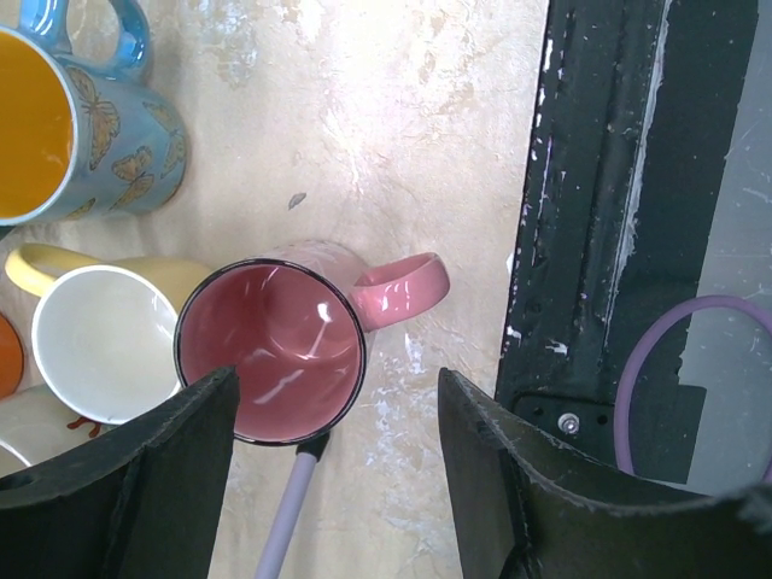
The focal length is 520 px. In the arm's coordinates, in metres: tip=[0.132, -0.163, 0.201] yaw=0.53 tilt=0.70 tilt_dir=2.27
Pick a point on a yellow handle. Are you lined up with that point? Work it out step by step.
Yellow handle: pixel (29, 276)
Where the gripper would land if lowered straight down: (371, 322)
Gap right in the image ≈ -0.173 m
Gap up in the image ≈ 0.016 m
Image right, in the arm's axes = (cos(yaw), sin(yaw)) = (cos(0.53), sin(0.53)) = (0.863, 0.506)
Image up, in the arm's axes = (-sin(yaw), cos(yaw)) = (-0.506, 0.863)
Move = gap right × image right + gap up × image up = -0.173 × (0.863, 0.506) + 0.016 × (-0.506, 0.863) = (-0.157, -0.074) m
New position = tip + move = (0.132, -0.163) + (-0.157, -0.074) = (-0.025, -0.237) m
Distance to move = √((-0.157)² + (-0.074)²) = 0.174 m
Lined up (within 0.02 m)? 0.174 ≥ 0.02, so no
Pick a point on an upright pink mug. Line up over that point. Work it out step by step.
Upright pink mug: pixel (274, 350)
Where the gripper would land if lowered straight down: (371, 322)
Gap right in the image ≈ -0.073 m
Gap up in the image ≈ -0.040 m
Image right, in the arm's axes = (cos(yaw), sin(yaw)) = (cos(0.53), sin(0.53)) = (0.863, 0.506)
Image up, in the arm's axes = (-sin(yaw), cos(yaw)) = (-0.506, 0.863)
Move = gap right × image right + gap up × image up = -0.073 × (0.863, 0.506) + (-0.040) × (-0.506, 0.863) = (-0.043, -0.071) m
New position = tip + move = (0.132, -0.163) + (-0.043, -0.071) = (0.089, -0.234) m
Distance to move = √((-0.043)² + (-0.071)²) = 0.083 m
Lined up already (within 0.02 m)? 0.083 ≥ 0.02, so no
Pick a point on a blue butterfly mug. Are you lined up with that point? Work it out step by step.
Blue butterfly mug: pixel (3, 121)
Where the gripper would land if lowered straight down: (371, 322)
Gap right in the image ≈ -0.199 m
Gap up in the image ≈ 0.094 m
Image right, in the arm's axes = (cos(yaw), sin(yaw)) = (cos(0.53), sin(0.53)) = (0.863, 0.506)
Image up, in the arm's axes = (-sin(yaw), cos(yaw)) = (-0.506, 0.863)
Move = gap right × image right + gap up × image up = -0.199 × (0.863, 0.506) + 0.094 × (-0.506, 0.863) = (-0.219, -0.020) m
New position = tip + move = (0.132, -0.163) + (-0.219, -0.020) = (-0.087, -0.183) m
Distance to move = √((-0.219)² + (-0.020)²) = 0.220 m
Lined up (within 0.02 m)? 0.220 ≥ 0.02, so no
